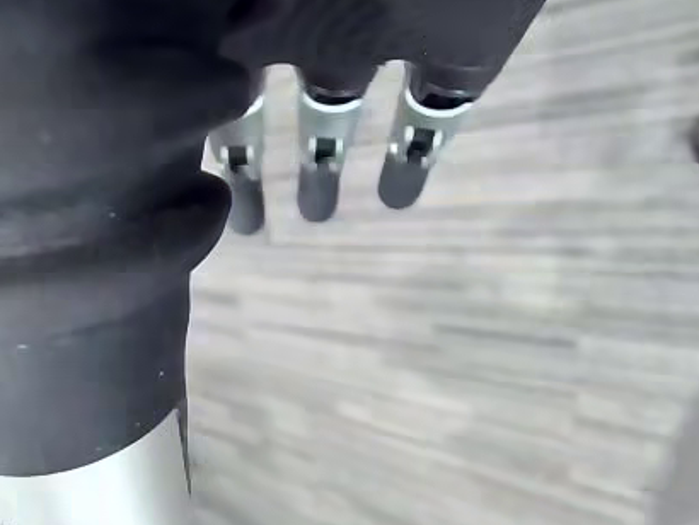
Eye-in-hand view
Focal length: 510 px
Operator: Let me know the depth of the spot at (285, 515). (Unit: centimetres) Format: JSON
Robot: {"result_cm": 128.9}
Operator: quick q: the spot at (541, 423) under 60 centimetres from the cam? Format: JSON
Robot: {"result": false}
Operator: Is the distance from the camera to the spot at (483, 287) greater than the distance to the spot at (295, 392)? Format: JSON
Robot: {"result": false}
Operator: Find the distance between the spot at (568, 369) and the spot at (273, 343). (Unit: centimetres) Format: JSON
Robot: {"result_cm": 57.9}
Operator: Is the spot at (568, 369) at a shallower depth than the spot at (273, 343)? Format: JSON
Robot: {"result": true}
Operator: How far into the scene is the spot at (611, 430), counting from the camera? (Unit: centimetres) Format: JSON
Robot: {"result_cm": 68.6}
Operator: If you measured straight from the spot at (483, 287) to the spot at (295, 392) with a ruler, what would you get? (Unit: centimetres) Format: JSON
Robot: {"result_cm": 52.1}
